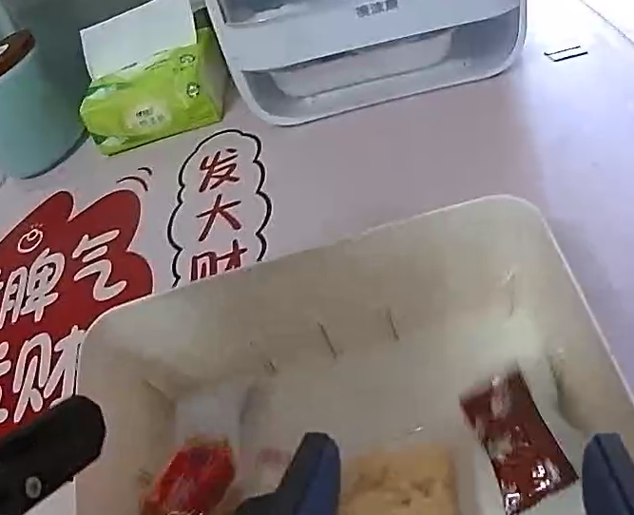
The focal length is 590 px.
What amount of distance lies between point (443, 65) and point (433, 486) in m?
0.357

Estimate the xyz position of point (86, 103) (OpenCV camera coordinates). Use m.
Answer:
(-0.229, -0.147, 0.519)

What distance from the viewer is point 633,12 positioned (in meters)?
1.784

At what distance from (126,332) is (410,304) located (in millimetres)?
155

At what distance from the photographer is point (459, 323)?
1.056ft

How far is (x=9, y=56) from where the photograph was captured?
1.660 feet

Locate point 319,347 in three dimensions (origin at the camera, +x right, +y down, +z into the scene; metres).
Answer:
(0.001, 0.050, 0.327)

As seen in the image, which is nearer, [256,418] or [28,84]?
[256,418]

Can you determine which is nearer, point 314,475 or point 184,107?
point 314,475

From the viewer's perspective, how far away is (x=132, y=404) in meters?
0.301

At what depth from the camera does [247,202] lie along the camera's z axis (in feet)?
1.482

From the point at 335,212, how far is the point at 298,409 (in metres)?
0.155

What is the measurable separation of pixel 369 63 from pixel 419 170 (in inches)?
4.21

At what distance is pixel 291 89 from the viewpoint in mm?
473

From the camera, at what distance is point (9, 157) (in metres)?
0.568

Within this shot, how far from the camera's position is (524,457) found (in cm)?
25.4

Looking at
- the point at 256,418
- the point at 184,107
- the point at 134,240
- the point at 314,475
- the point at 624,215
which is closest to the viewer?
the point at 314,475

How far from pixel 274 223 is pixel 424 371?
0.563 feet

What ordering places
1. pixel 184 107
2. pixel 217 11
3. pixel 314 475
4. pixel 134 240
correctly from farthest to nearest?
pixel 184 107
pixel 134 240
pixel 217 11
pixel 314 475

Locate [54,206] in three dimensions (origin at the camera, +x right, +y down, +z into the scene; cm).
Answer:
(-26.4, -5.2, 53.6)

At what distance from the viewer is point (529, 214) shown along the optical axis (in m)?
0.261

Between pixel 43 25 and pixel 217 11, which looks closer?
pixel 217 11

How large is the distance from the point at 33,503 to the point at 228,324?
194mm
